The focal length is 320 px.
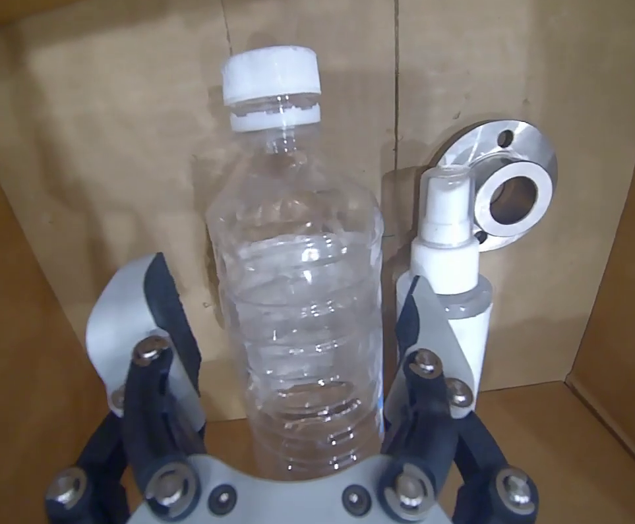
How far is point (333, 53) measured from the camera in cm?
12.6

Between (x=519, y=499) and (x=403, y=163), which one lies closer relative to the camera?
(x=519, y=499)

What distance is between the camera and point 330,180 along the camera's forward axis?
0.119m

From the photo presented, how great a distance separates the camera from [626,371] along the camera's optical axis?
160mm

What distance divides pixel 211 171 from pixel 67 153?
6.6 cm

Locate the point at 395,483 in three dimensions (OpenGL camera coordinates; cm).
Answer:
(1.5, -4.2, -5.8)

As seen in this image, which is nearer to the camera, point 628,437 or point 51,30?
point 51,30

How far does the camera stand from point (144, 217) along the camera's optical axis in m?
0.145

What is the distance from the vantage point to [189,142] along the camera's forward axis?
13.4cm

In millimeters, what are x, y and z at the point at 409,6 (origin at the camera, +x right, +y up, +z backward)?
(35, 97, -122)

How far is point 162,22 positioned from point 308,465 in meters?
0.191

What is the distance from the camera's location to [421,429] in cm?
7.3

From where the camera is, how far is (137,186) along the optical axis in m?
0.139

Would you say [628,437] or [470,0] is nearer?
[470,0]

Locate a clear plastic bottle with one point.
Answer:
[299, 296]

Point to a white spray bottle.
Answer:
(453, 267)

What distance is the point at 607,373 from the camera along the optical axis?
0.563 ft

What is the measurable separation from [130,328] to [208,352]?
0.094 metres

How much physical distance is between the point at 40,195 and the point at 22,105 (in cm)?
3.9

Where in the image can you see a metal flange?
[509,184]
